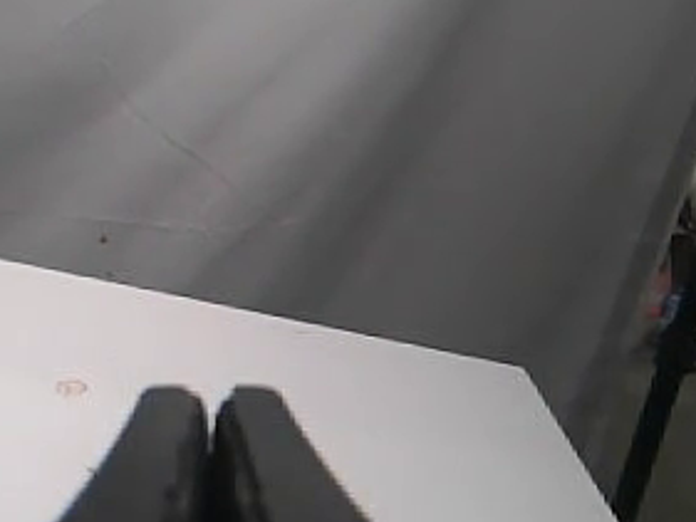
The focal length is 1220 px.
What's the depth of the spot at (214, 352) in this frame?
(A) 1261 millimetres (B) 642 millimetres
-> B
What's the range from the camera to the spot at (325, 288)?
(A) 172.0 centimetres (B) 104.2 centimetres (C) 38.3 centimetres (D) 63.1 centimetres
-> B
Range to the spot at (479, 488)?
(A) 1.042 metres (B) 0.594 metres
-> B
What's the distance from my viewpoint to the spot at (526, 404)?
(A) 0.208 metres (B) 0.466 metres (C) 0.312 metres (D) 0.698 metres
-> D
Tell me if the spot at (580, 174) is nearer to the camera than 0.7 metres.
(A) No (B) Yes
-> A
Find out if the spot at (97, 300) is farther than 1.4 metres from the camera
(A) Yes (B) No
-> B
